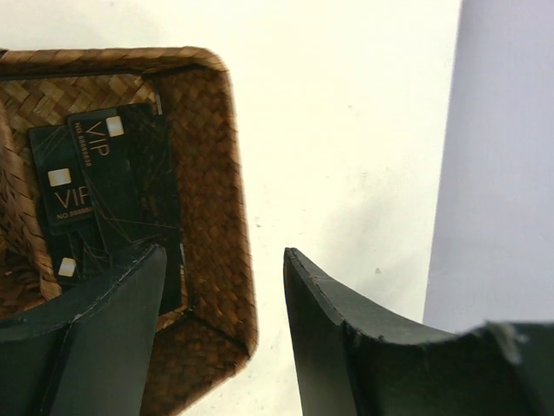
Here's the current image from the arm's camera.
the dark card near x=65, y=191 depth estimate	21.2cm
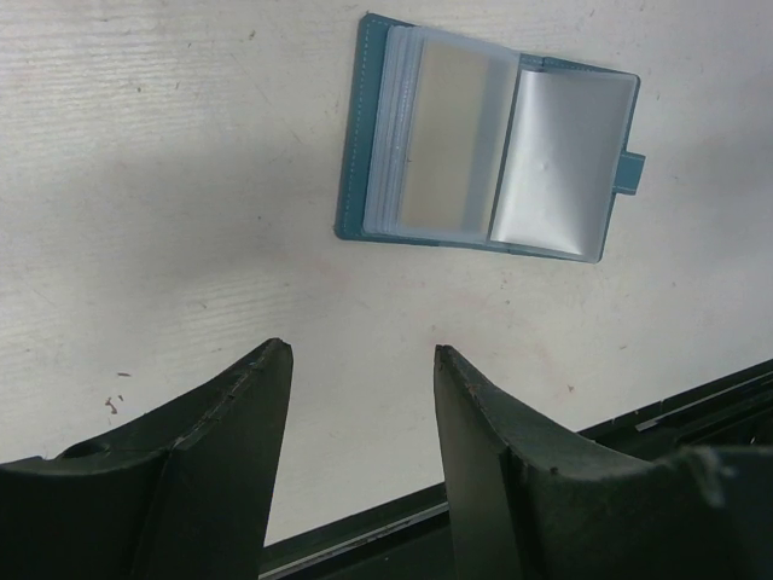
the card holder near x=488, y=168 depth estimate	26.8cm
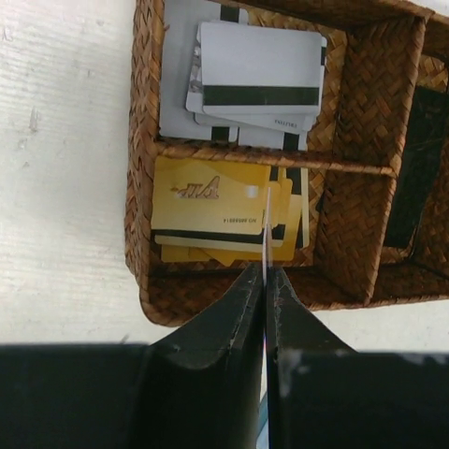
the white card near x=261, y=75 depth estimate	26.7cm
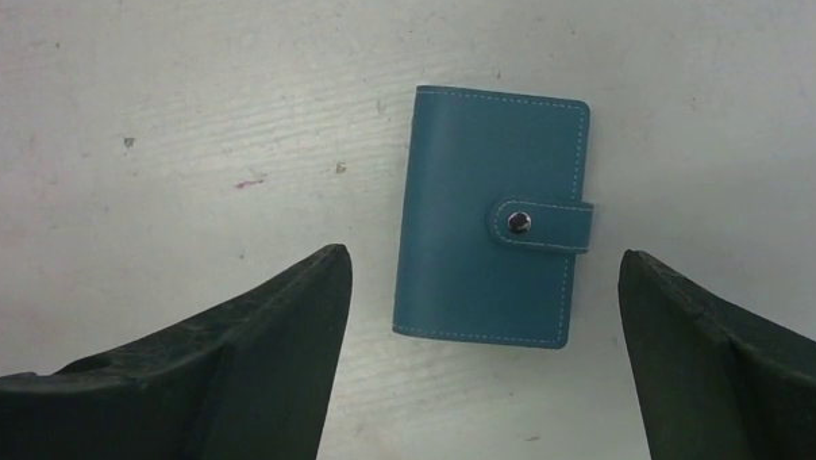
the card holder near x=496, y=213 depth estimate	23.9cm
